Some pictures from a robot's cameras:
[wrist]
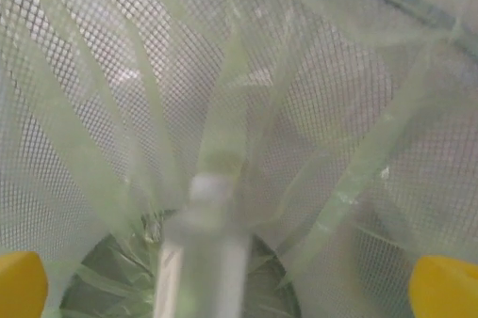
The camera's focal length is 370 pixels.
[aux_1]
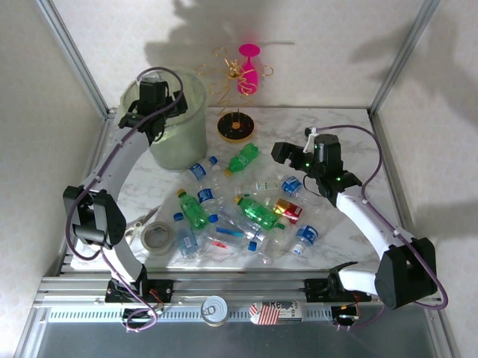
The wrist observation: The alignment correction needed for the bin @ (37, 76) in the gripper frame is 8.7 centimetres to the left and 2.4 centimetres up.
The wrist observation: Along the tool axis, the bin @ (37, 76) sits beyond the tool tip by 9.3 centimetres.
